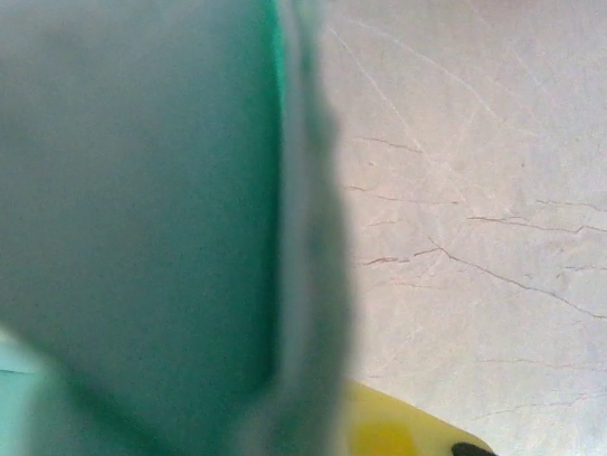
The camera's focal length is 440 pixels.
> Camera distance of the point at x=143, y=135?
13 cm
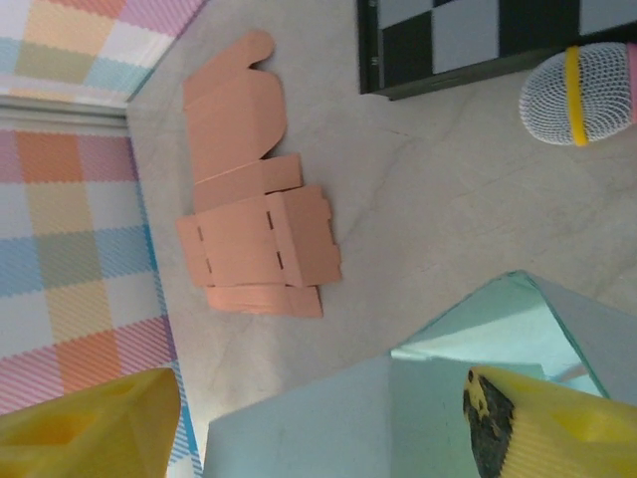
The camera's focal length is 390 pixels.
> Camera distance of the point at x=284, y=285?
44 cm
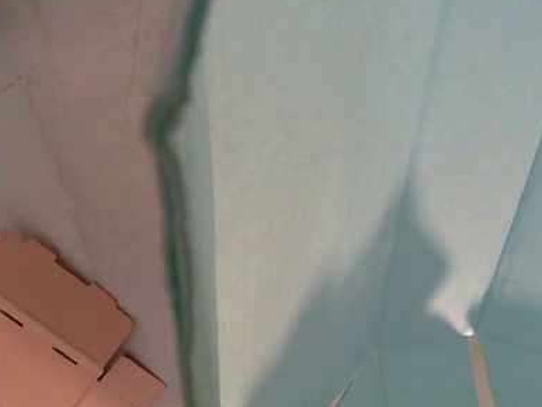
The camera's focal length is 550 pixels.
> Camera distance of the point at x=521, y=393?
22 cm
